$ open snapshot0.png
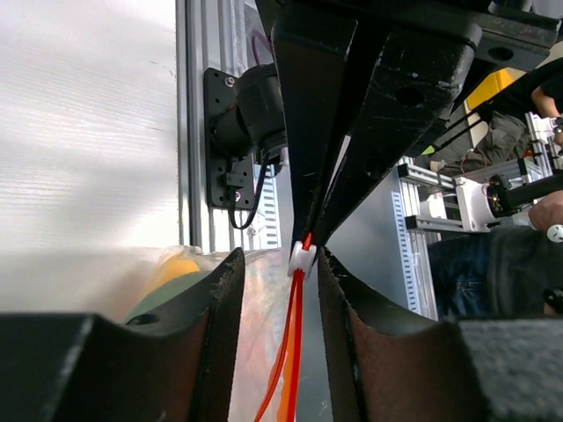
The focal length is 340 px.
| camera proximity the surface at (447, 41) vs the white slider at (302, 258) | the surface at (447, 41) |
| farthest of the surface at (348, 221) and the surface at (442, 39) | the surface at (348, 221) |
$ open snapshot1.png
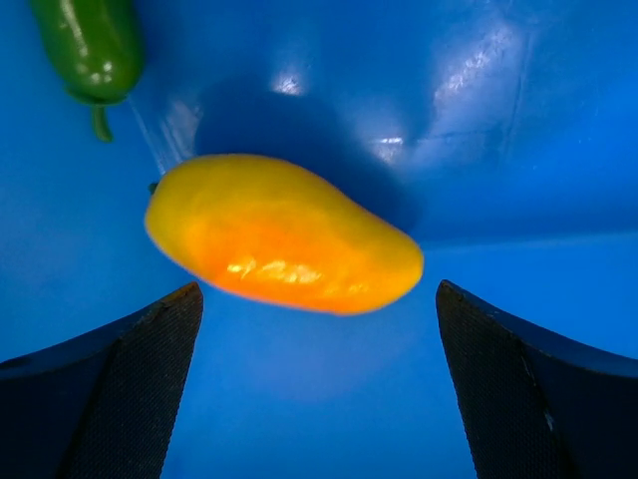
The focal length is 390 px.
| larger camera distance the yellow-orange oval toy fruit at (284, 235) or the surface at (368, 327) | the surface at (368, 327) |
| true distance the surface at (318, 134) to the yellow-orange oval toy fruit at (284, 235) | 5.4 cm |
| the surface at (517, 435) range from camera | 8.8 cm |
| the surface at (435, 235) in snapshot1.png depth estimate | 20.3 cm |
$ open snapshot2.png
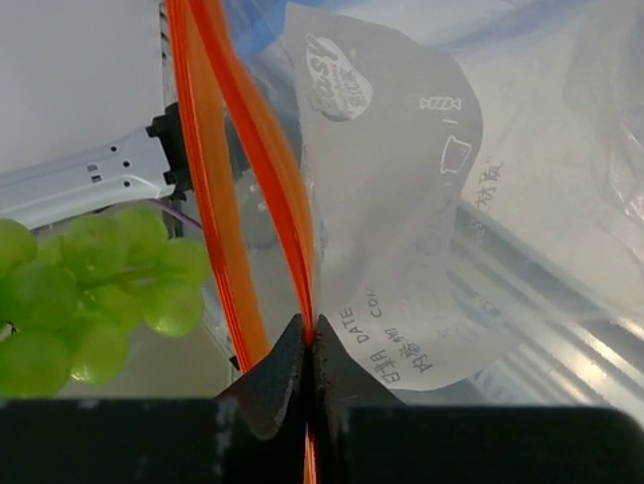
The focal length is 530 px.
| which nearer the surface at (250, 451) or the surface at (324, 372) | the surface at (250, 451) |
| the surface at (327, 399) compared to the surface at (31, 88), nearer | the surface at (327, 399) |
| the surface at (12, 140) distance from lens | 71.5 cm |
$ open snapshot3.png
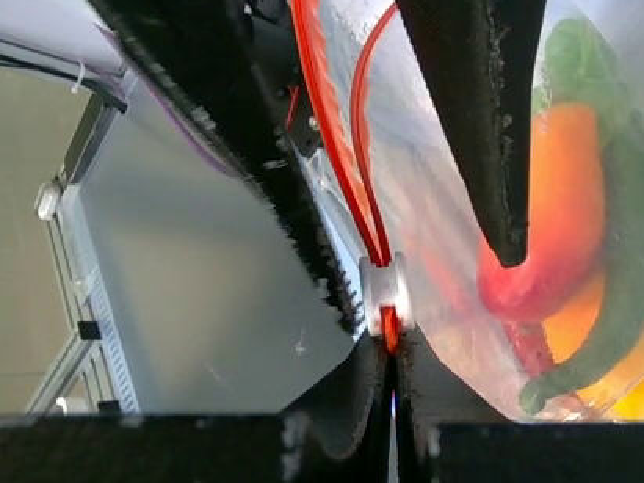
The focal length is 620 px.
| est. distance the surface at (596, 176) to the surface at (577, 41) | 9.6 cm |
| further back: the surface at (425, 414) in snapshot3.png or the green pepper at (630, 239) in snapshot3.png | the green pepper at (630, 239) in snapshot3.png |
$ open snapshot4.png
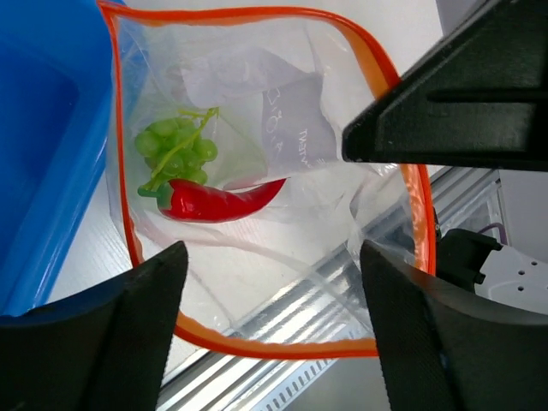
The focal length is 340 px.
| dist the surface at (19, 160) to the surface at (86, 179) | 13.2 cm |
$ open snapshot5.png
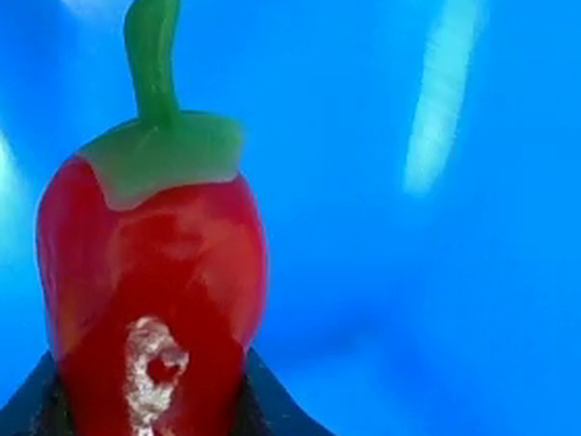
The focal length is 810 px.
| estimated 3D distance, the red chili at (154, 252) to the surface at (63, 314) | 1.9 cm |
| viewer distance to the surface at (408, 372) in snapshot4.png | 9.6 cm |
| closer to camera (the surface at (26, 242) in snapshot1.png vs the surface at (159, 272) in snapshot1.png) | the surface at (26, 242) in snapshot1.png |
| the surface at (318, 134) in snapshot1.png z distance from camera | 16.8 cm |
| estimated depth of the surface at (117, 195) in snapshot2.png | 47.2 cm |
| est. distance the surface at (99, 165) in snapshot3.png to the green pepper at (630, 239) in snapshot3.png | 81.6 cm |
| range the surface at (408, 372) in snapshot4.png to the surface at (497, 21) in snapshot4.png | 10.5 cm |
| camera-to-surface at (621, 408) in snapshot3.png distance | 31.3 cm |
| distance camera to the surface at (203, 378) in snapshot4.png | 39.3 cm |
